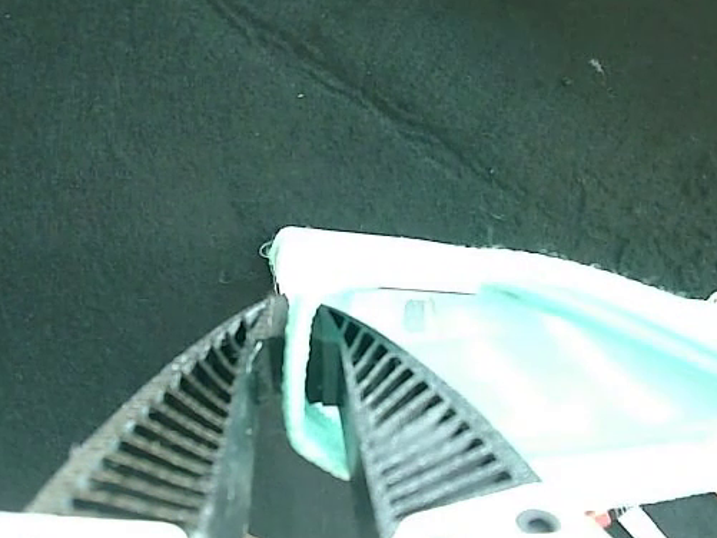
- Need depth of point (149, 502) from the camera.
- 3.5 inches.
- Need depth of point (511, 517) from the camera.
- 3.1 inches.
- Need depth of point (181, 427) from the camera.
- 4.0 inches.
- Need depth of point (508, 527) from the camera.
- 3.0 inches.
